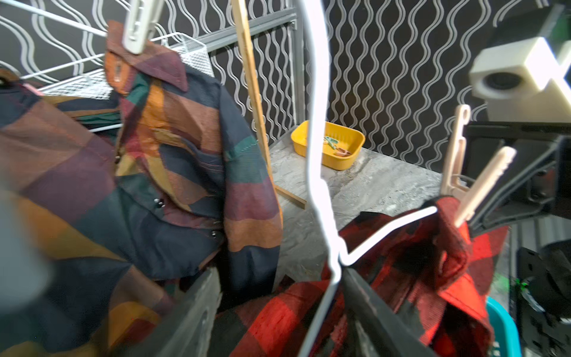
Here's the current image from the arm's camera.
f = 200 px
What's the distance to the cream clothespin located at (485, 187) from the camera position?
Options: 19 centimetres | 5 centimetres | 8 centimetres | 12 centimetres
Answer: 12 centimetres
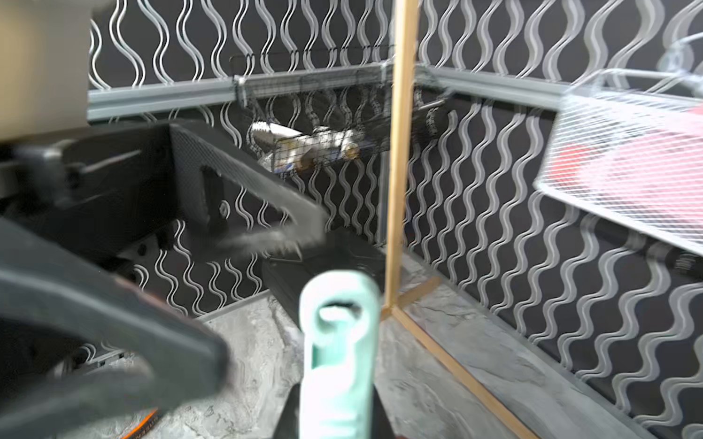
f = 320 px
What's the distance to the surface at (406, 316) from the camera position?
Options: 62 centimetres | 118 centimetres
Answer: 62 centimetres
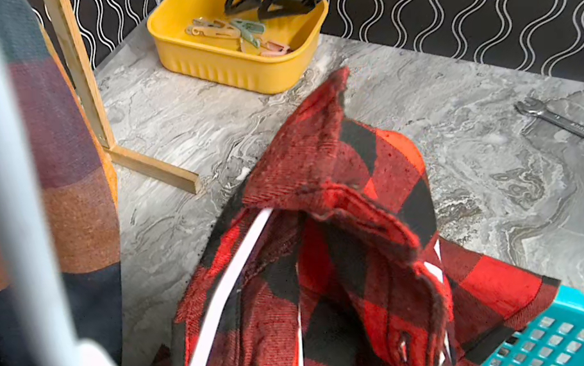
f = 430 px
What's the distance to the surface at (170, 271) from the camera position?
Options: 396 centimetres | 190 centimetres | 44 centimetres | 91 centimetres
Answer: 44 centimetres
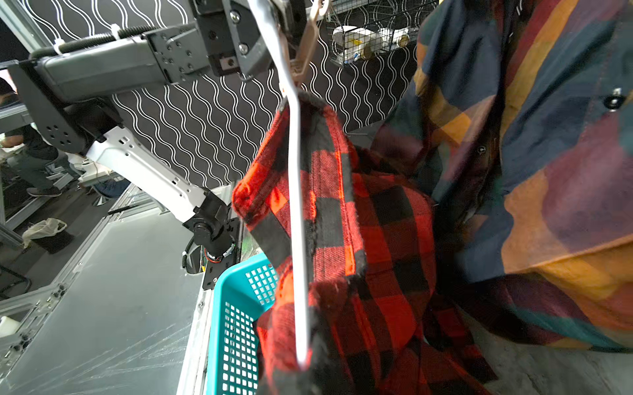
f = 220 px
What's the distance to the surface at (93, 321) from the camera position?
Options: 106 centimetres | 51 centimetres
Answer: 51 centimetres
